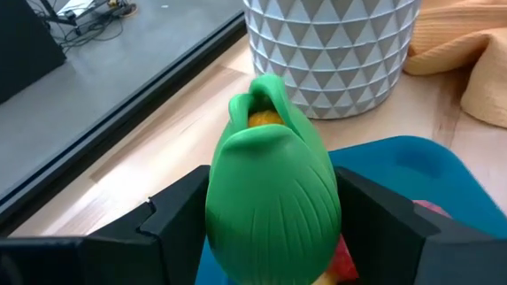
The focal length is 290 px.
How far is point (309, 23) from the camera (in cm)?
17.8
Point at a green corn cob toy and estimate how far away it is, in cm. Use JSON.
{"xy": [272, 208], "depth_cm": 7.3}
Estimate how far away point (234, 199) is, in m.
0.07
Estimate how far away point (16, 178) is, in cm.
139.8
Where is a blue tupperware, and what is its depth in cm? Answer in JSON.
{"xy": [410, 165], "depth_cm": 13.8}
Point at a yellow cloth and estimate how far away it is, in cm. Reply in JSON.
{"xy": [469, 31], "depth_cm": 22.8}
